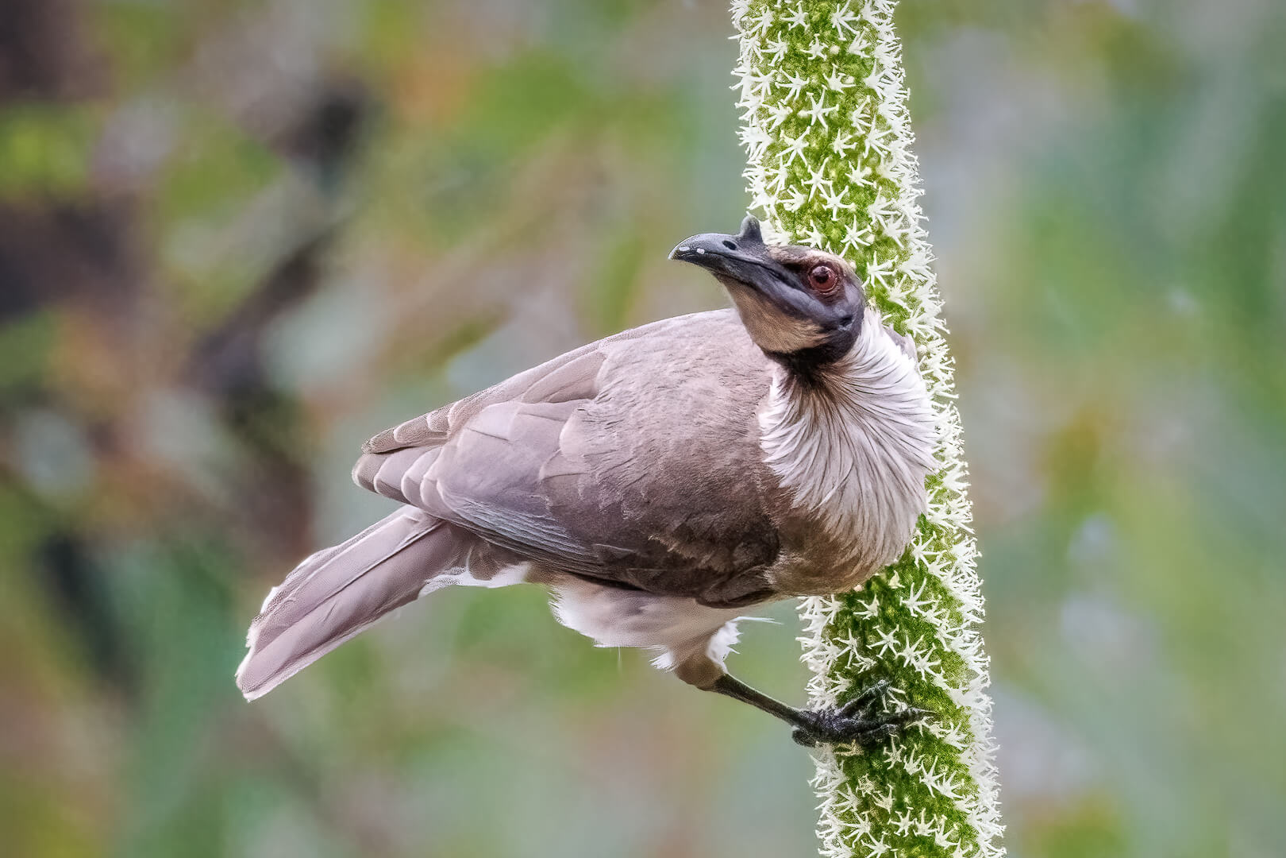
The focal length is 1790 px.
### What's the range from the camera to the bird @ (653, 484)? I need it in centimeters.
59.2

